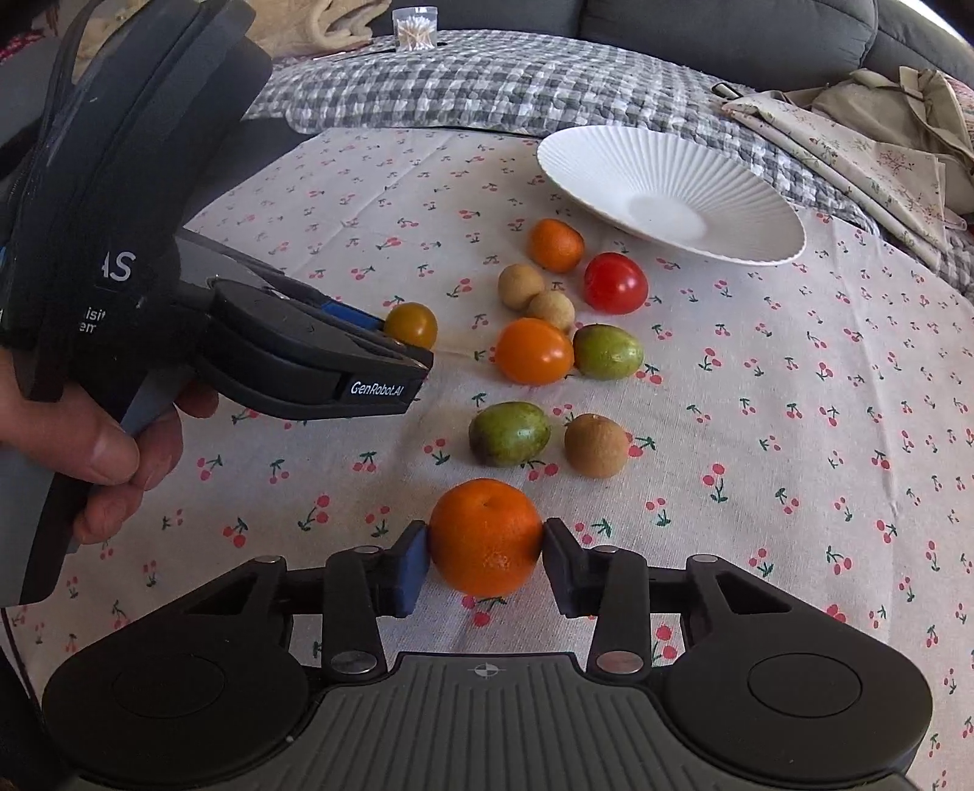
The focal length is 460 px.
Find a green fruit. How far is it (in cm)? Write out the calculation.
Pixel: (509, 432)
Opposite edges: (469, 443), (548, 424)
Span in pixels = √((548 - 469)² + (443 - 424)²) = 81 px
Actual span ≈ 3.5 cm
Distance from the camera = focal length · actual span / span in pixels = 460 · 3.5 / 81 = 19.9 cm
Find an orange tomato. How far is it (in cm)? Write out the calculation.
Pixel: (532, 353)
Opposite edges: (495, 351), (573, 351)
Span in pixels = 573 - 495 = 78 px
Actual span ≈ 3.8 cm
Distance from the camera = focal length · actual span / span in pixels = 460 · 3.8 / 78 = 22.4 cm
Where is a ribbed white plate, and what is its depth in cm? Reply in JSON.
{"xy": [664, 188], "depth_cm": 33.5}
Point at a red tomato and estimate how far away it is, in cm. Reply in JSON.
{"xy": [616, 286], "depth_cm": 24.1}
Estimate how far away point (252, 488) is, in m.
0.195
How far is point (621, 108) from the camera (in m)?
0.382
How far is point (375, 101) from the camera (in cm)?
44.6
